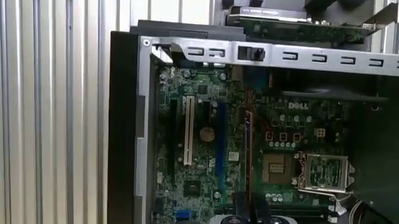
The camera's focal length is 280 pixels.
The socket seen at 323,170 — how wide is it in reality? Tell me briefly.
Approximately 6 centimetres.

